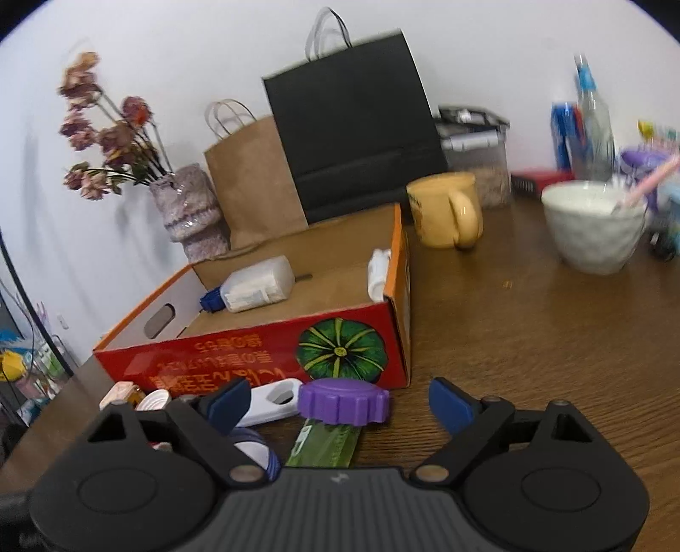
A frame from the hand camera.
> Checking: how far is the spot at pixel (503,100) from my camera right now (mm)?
439
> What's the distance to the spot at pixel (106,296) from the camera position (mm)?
974
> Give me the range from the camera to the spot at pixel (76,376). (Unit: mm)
417
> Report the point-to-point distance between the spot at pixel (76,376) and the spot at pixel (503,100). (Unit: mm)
939
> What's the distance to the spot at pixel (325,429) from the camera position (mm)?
158
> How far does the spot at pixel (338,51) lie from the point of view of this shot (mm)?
379
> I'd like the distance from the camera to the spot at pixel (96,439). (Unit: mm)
61
